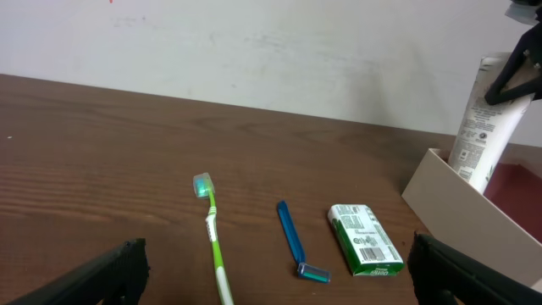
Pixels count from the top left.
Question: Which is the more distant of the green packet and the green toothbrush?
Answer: the green toothbrush

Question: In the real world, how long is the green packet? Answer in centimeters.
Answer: 8.4 cm

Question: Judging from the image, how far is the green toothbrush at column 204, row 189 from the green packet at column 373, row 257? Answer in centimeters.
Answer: 21.0 cm

